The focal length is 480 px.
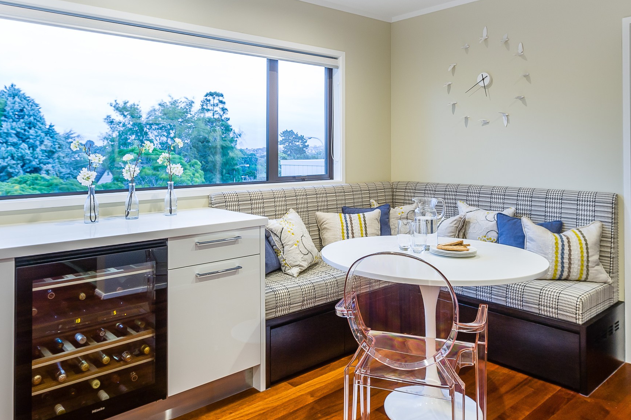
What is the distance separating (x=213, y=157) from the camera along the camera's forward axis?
325 cm

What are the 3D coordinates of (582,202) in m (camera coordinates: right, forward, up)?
(1.67, 3.10, 0.05)

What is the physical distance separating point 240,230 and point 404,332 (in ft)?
3.53

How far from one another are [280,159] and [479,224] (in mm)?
1488

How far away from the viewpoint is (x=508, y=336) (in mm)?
2874

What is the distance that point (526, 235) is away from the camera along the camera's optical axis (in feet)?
9.92

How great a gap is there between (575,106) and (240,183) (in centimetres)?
228

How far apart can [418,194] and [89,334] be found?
2.76m

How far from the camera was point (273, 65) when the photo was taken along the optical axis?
351 centimetres

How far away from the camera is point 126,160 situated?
2.74 metres

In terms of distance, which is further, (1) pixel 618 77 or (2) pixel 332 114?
(2) pixel 332 114

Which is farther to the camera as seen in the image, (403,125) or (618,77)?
(403,125)

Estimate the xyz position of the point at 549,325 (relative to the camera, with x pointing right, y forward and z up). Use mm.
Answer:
(1271, 2699, -629)

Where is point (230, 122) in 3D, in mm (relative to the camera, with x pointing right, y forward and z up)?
(-601, 3333, 616)

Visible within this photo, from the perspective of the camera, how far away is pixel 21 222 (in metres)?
2.35

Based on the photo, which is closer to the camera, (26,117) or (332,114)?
(26,117)

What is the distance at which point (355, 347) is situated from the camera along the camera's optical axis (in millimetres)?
3122

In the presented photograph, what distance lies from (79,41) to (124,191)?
2.87ft

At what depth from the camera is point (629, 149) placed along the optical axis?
2965 millimetres

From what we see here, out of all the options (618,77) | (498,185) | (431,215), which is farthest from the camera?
(498,185)

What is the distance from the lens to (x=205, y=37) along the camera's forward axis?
3.02 metres

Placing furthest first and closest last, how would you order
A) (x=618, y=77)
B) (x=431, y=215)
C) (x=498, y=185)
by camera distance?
(x=498, y=185)
(x=618, y=77)
(x=431, y=215)

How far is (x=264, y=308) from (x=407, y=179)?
6.81ft
